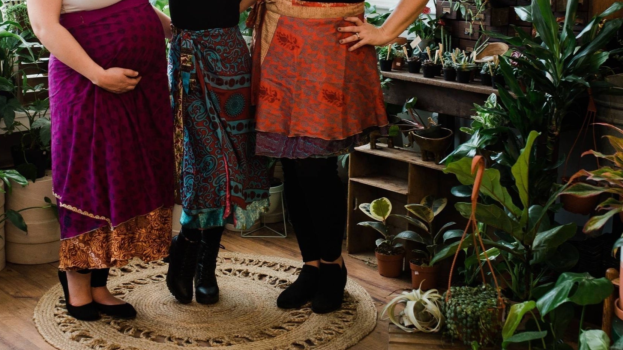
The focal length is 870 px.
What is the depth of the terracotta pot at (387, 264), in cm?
344.3
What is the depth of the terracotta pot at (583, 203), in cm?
249.4
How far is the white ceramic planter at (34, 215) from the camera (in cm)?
354.5
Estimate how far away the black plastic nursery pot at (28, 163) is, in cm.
361.3
